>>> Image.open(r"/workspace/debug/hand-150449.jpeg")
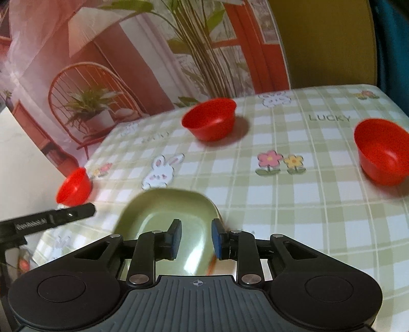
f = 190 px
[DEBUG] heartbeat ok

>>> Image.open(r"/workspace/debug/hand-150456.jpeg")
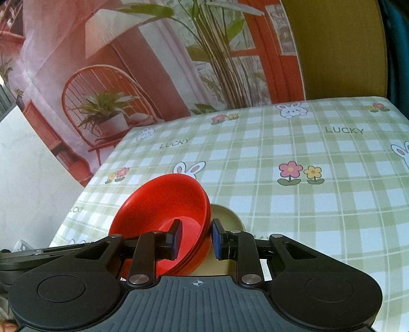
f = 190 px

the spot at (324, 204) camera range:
0.233 meters
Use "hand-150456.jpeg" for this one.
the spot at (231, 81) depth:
0.535 meters
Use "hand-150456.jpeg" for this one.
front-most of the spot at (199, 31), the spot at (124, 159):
the spot at (199, 31)
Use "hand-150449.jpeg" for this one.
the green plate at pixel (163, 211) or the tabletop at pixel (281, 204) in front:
the tabletop
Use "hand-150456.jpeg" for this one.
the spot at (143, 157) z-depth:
0.530 meters
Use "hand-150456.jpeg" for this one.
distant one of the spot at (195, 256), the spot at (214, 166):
the spot at (214, 166)
